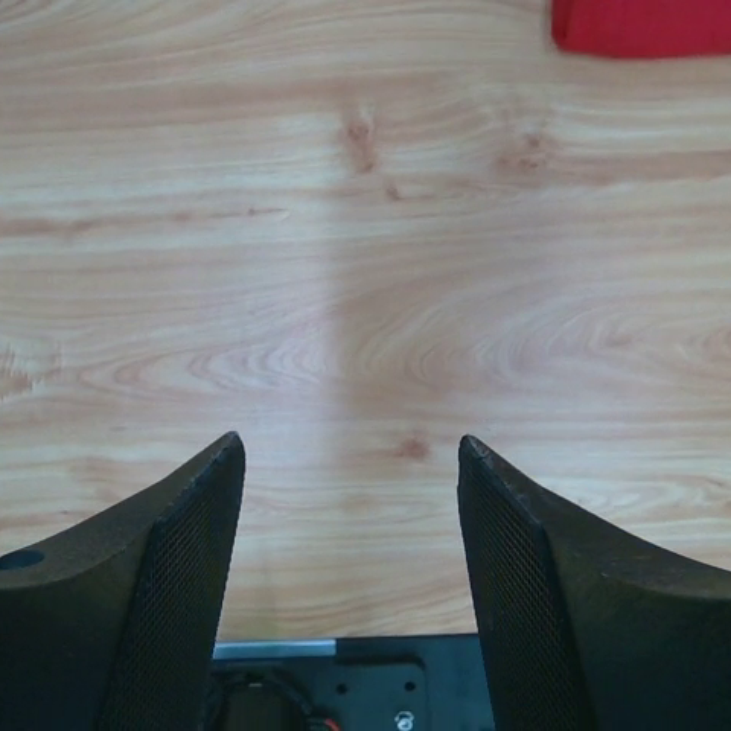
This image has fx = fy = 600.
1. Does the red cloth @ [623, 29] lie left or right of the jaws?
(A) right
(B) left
A
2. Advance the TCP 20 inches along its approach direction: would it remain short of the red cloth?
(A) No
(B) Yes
A
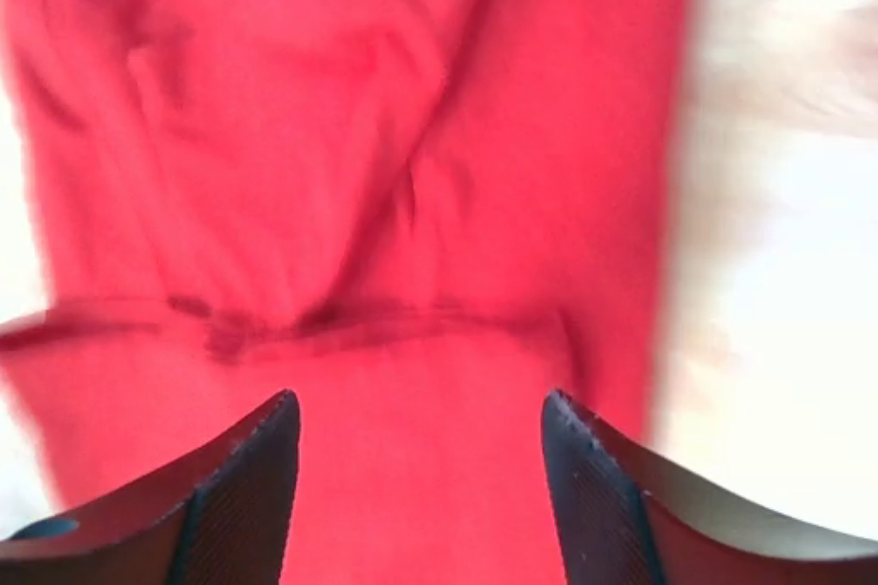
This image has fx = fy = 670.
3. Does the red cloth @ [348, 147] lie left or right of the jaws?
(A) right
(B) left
B
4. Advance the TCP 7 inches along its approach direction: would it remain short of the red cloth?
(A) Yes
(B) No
B
